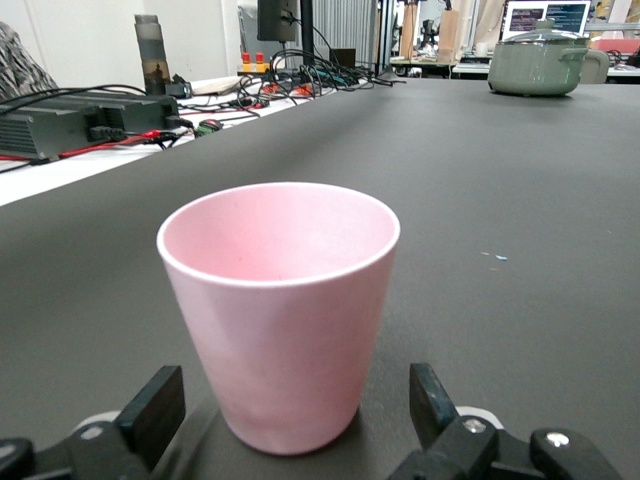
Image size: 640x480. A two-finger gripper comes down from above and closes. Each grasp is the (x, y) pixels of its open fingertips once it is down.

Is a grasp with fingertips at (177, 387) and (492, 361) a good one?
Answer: No

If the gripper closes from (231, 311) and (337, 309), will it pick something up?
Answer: No

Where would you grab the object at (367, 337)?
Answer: [[155, 305], [407, 287]]

